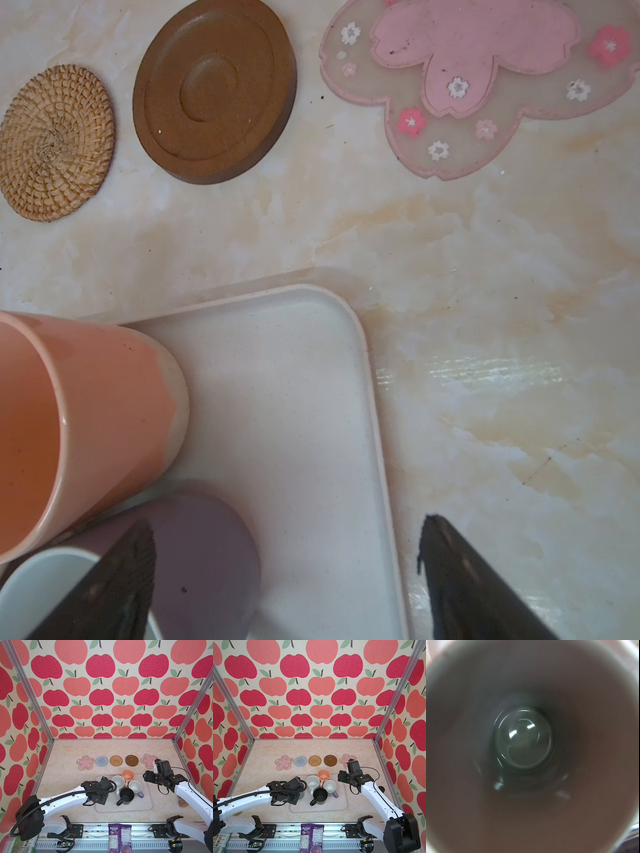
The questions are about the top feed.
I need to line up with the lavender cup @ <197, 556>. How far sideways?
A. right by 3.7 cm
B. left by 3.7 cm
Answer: B
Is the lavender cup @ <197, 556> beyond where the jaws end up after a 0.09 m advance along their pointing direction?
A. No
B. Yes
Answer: A
